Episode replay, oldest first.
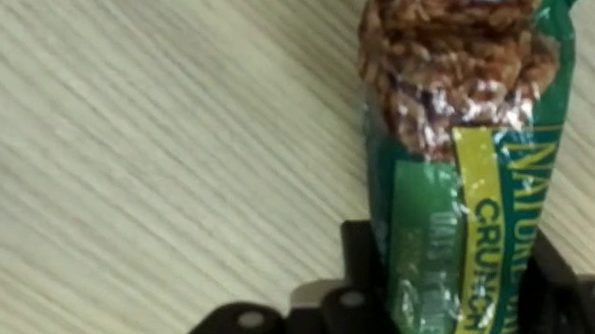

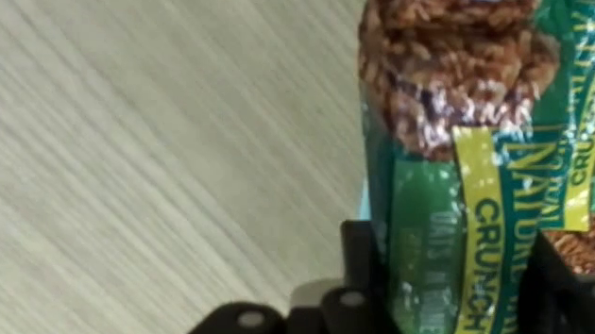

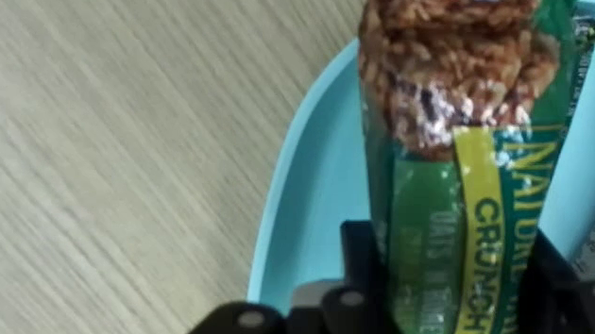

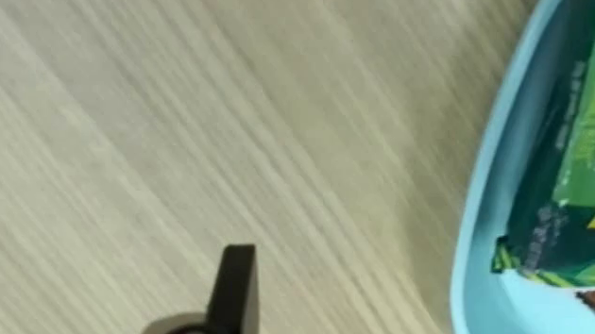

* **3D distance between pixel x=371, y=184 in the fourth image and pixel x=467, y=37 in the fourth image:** 6 cm
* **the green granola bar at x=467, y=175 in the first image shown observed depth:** 13 cm
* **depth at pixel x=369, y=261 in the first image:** 14 cm
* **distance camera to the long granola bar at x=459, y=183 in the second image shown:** 13 cm
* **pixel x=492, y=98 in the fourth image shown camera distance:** 22 cm
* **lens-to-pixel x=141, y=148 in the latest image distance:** 23 cm
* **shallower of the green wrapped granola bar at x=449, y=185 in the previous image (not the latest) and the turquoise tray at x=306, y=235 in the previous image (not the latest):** the green wrapped granola bar
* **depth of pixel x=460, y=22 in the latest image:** 21 cm
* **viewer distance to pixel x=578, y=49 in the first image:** 17 cm
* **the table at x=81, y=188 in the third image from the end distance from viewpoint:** 22 cm
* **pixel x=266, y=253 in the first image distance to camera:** 20 cm
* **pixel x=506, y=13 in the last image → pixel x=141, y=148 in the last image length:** 12 cm
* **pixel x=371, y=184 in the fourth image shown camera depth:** 23 cm
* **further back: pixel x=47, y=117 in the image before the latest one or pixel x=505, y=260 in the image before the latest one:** pixel x=47, y=117 in the image before the latest one
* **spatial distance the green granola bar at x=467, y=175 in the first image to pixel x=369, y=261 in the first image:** 3 cm
